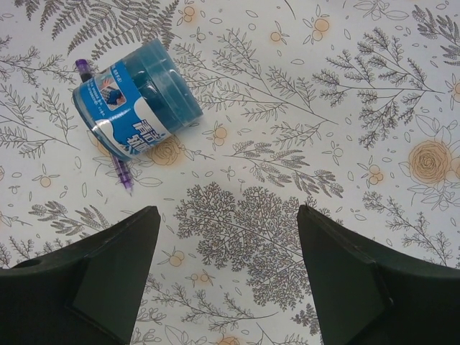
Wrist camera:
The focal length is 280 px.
Input: Can you confirm whether the blue jar is narrower than 2 inches?
(A) No
(B) Yes
Output: (A) No
Input: Using the wrist camera's axes, express the position of the blue jar at (138, 102) relative to the thin purple pen at (122, 169) as left/right, up/down and forward/back distances.
(A) 1.3 inches left, 1.7 inches up, 2.3 inches back
(B) 1.3 inches right, 1.7 inches down, 2.3 inches back
(C) 1.3 inches right, 1.7 inches up, 2.3 inches back
(D) 1.3 inches left, 1.7 inches down, 2.3 inches back
Output: (C) 1.3 inches right, 1.7 inches up, 2.3 inches back
